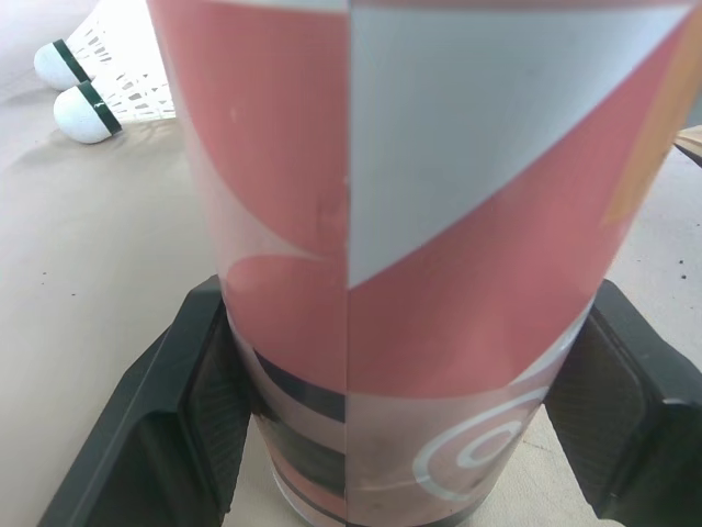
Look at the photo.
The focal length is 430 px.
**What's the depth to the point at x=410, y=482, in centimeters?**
7 cm

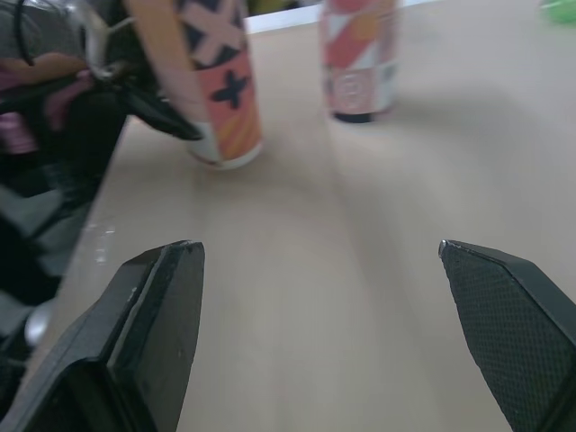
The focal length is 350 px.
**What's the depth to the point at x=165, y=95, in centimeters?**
27 cm

